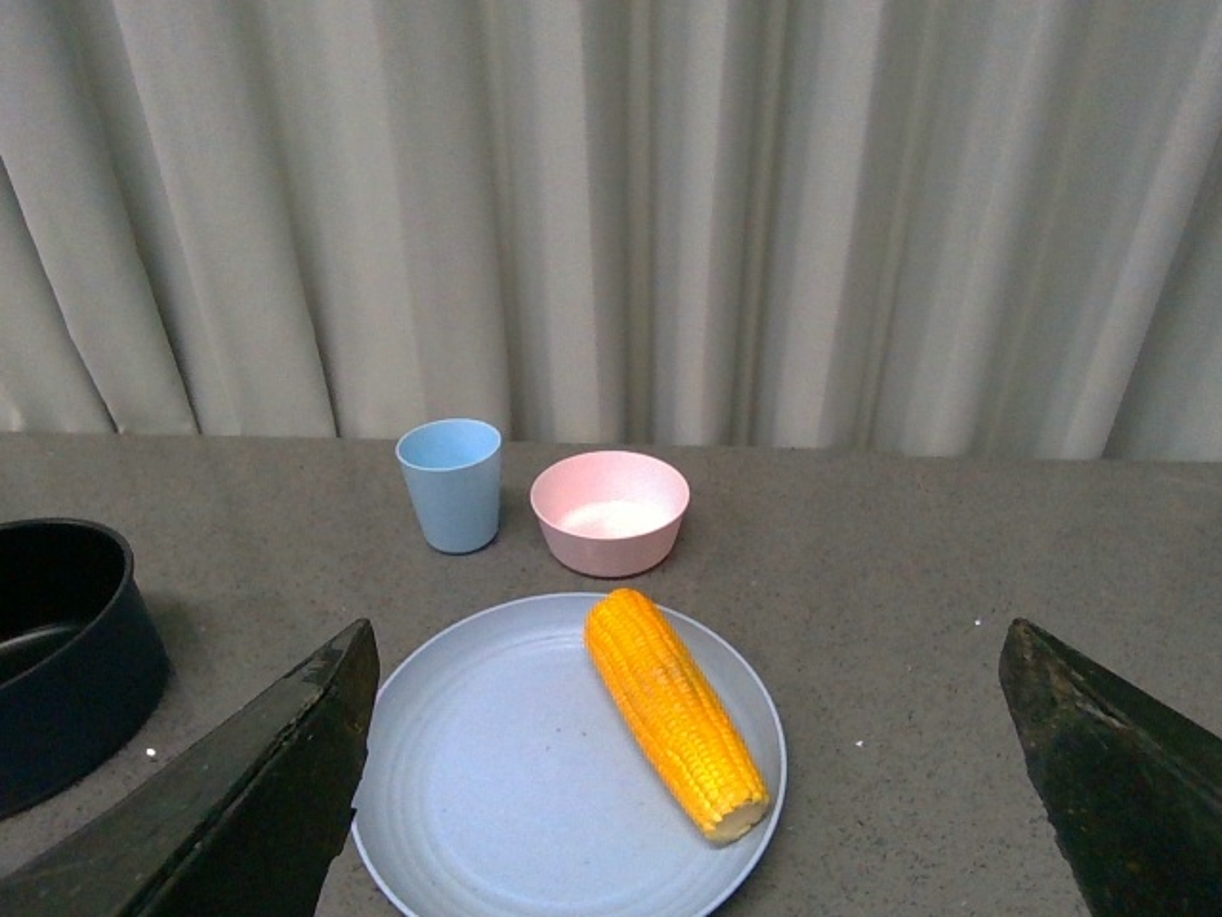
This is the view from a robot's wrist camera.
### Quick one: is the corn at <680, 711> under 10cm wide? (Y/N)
Y.

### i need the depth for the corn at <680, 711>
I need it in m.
0.385m.

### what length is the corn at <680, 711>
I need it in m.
0.150m.

